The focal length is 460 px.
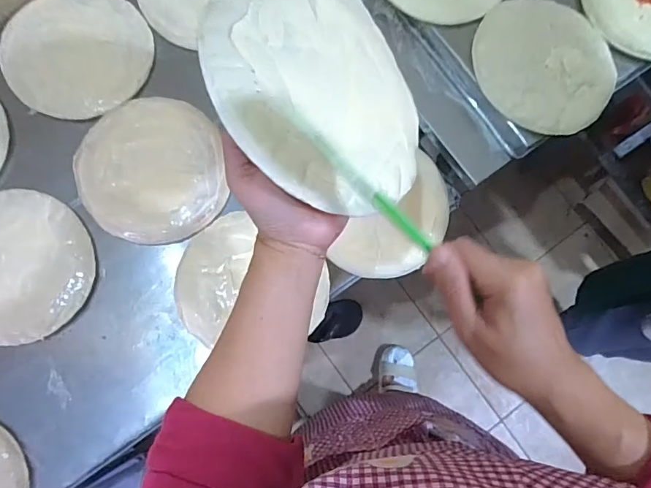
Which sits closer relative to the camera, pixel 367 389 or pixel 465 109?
pixel 465 109

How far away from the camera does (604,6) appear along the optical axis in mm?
664

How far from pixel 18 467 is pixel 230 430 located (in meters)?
0.430

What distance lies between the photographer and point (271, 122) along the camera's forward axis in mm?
306

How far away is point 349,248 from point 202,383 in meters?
0.336

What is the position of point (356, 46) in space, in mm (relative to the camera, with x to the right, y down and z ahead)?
(25, -157, 375)

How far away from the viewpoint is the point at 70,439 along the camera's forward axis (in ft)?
1.924

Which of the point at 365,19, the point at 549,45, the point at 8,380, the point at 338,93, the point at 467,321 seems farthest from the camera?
the point at 549,45

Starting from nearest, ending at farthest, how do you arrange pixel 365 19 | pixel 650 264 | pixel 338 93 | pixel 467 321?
1. pixel 467 321
2. pixel 338 93
3. pixel 365 19
4. pixel 650 264

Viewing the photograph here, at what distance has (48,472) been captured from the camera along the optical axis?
1.890 feet

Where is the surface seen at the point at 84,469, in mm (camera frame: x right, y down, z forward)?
(-310, 291, 584)

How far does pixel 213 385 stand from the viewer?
32.1 centimetres

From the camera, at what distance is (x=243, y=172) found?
329mm

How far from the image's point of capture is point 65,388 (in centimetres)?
59.4

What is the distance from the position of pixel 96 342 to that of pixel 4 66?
40.2 centimetres

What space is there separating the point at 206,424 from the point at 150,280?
362 mm

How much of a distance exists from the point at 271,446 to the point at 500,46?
23.03 inches

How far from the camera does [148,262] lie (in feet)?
2.057

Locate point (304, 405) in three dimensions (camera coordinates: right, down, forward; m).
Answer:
(-0.059, 0.453, 1.256)

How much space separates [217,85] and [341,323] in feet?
3.441

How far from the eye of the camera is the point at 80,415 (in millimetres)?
593

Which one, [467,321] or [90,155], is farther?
[90,155]

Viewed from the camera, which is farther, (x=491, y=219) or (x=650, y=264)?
(x=491, y=219)
